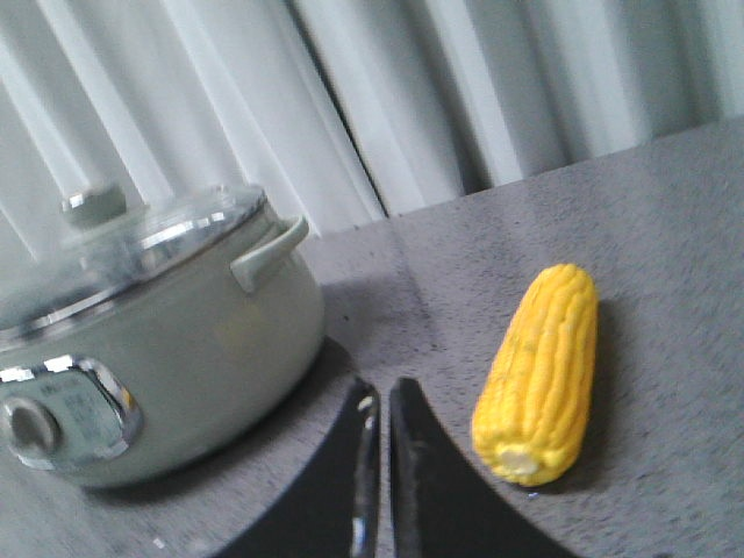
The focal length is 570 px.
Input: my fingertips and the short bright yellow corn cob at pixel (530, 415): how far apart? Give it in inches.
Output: 6.3 inches
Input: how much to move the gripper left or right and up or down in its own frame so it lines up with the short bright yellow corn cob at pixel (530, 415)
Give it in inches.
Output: 2.8 inches to the right, 3.2 inches down
